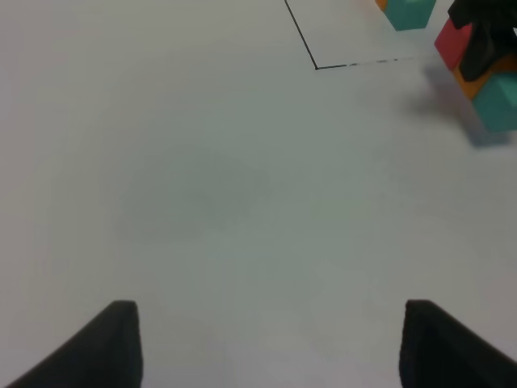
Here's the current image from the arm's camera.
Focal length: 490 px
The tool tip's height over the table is 0.22 m.
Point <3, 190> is 0.00 m above the table.
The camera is 0.34 m above the table.
